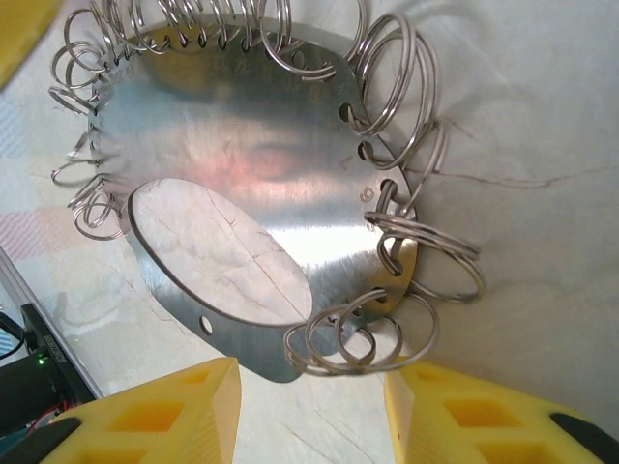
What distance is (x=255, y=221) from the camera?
0.121m

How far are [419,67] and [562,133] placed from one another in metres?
0.029

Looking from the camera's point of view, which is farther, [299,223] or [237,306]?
[237,306]

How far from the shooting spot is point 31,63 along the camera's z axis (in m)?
0.227

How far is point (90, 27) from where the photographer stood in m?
0.164

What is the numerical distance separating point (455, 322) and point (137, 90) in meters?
0.138

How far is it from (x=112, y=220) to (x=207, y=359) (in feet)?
0.300

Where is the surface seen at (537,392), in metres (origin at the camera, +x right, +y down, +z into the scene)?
(0.046, 0.032, 0.075)

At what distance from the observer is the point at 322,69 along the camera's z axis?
8.8 centimetres

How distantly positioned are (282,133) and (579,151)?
0.218 ft

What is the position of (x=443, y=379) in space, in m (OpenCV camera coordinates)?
(0.028, 0.029, 0.076)

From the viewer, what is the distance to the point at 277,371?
0.439ft

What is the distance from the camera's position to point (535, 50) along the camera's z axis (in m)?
0.062

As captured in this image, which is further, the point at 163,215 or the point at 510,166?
the point at 163,215

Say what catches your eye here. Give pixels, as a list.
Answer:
- keyring (241, 164)

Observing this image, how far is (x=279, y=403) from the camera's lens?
0.455ft

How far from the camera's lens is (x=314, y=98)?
0.092 m

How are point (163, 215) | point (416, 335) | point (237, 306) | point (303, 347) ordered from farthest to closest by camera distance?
point (163, 215), point (237, 306), point (303, 347), point (416, 335)
